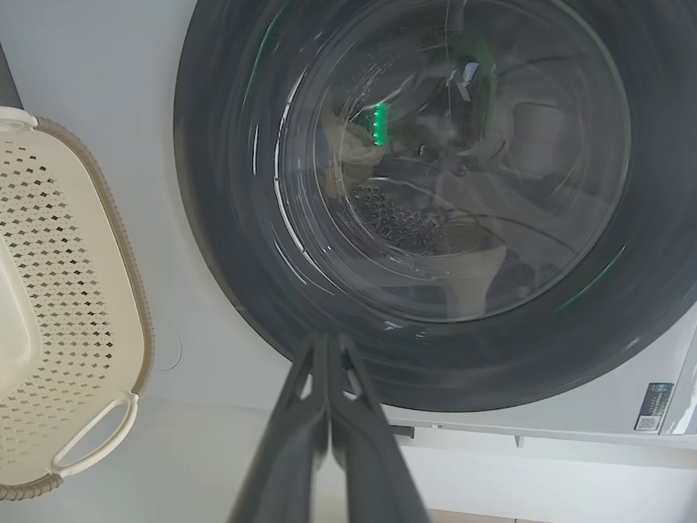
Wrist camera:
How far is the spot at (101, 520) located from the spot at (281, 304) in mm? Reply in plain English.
Close to 455 mm.
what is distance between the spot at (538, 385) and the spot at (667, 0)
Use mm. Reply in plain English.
Looks like 284 mm.
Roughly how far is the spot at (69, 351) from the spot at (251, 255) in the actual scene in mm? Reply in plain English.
I get 209 mm.
